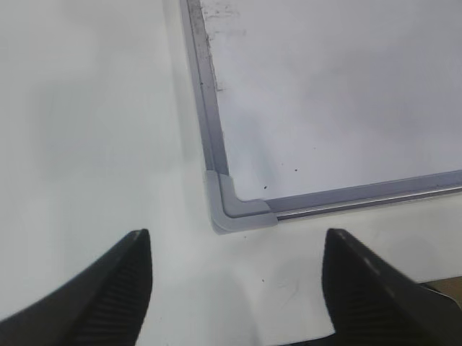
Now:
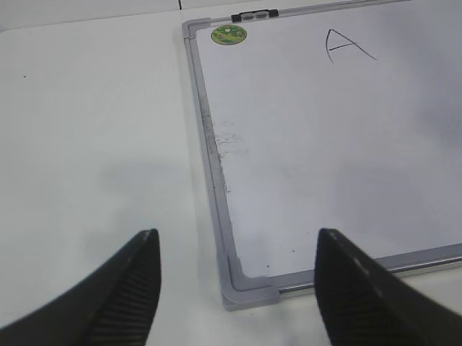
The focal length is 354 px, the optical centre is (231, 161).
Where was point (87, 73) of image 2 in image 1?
out of view
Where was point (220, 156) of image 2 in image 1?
[209, 37]
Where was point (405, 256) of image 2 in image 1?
[423, 179]
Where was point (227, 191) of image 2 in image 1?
[218, 89]
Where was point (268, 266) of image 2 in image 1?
[265, 187]
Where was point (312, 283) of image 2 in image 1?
[315, 209]
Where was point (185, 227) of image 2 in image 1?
[165, 135]
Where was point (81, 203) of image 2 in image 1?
[29, 97]
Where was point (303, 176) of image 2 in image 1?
[315, 72]
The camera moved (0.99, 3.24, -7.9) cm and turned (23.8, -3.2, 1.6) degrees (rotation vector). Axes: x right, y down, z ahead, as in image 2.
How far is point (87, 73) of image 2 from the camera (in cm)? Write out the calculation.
Same point in image 1: out of view, so can't triangulate
Depth ≈ 52.0 cm
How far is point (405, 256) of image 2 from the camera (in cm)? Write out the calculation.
Same point in image 1: (423, 179)
Lens distortion: small
Corrected for the turn = (423, 179) rotated by (-23.8, 3.2, -1.6) degrees = (477, 336)
Parallax in y = 336 − 256 = 80 px
Pixels from centre = 336 − 161 = 175 px
Depth = (focal length × move down − pixels from centre × move ahead) ÷ parallax = (354 × 3.24 − 175 × (-7.9)) ÷ 80 = (1146.96 − (-1382.5)) ÷ 80 = 2529.46 ÷ 80 = 31.6 cm
